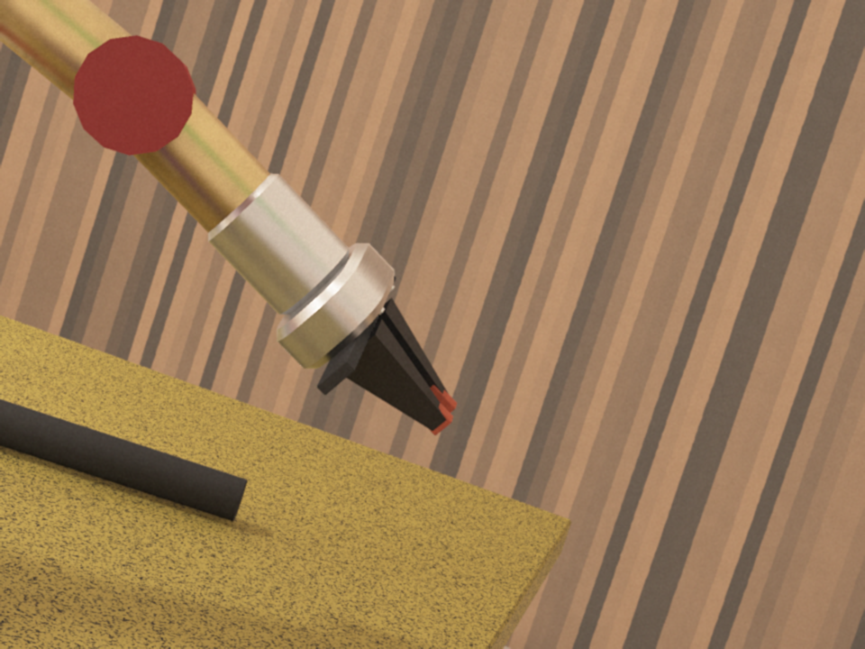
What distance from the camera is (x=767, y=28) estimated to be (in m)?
3.255

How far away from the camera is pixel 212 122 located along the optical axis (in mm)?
798

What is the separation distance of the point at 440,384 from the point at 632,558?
2531 mm

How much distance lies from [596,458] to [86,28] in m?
2.642

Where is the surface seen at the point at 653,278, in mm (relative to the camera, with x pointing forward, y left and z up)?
(3316, -437, 90)

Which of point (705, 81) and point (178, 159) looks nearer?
point (178, 159)

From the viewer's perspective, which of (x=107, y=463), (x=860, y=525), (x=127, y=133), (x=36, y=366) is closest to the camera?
(x=127, y=133)

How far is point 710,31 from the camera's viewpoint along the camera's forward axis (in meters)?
3.295

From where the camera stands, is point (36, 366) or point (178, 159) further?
point (36, 366)

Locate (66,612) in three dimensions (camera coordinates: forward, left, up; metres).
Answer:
(0.705, 0.154, -0.121)

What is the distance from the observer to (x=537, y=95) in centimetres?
341.6

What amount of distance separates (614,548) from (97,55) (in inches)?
104.96

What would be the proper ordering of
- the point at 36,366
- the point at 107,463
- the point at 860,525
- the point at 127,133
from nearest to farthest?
the point at 127,133
the point at 107,463
the point at 36,366
the point at 860,525

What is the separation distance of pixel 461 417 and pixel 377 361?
8.683 feet

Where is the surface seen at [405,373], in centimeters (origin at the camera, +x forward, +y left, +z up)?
(81.2, 1.3, -2.4)

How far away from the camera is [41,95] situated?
12.589 ft

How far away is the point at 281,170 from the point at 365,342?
2.853 m

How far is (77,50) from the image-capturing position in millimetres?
777

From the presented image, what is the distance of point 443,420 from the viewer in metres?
0.827

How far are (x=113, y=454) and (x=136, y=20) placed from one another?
9.690 ft

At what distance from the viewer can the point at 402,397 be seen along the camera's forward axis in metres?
0.819

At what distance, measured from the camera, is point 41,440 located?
940 mm

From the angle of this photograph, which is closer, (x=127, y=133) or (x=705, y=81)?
(x=127, y=133)
